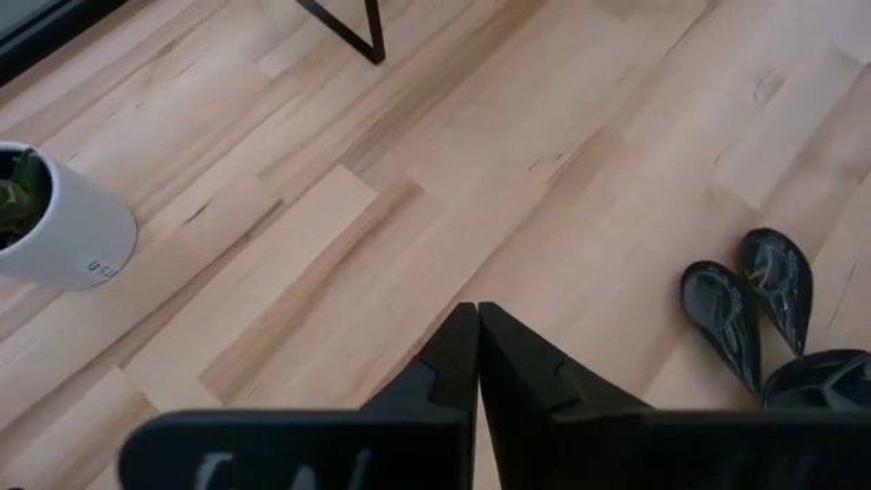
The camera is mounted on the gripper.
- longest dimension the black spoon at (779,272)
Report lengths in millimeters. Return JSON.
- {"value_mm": 73}
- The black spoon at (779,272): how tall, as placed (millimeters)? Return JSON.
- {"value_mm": 22}
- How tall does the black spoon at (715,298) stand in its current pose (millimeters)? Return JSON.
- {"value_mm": 24}
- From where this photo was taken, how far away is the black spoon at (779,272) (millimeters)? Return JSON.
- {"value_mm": 308}
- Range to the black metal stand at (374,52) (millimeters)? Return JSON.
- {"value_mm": 356}
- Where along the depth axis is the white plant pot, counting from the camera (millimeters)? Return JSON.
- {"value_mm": 271}
